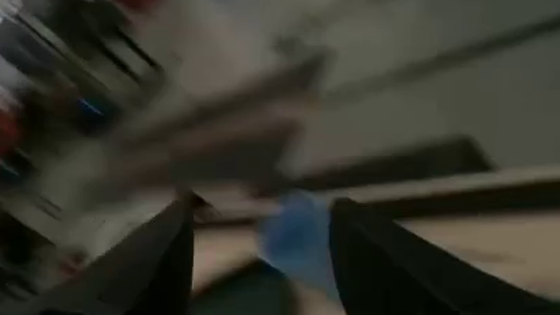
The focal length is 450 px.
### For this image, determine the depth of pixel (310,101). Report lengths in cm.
The depth is 224.6 centimetres.

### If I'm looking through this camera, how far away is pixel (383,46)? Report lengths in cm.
About 222.6 centimetres.

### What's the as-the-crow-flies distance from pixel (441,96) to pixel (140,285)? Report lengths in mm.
Close to 1842 millimetres.

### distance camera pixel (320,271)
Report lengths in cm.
I'd estimate 44.6 centimetres.

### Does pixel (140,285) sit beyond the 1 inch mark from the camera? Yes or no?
Yes.

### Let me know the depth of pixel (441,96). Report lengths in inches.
Roughly 70.0 inches from the viewpoint.

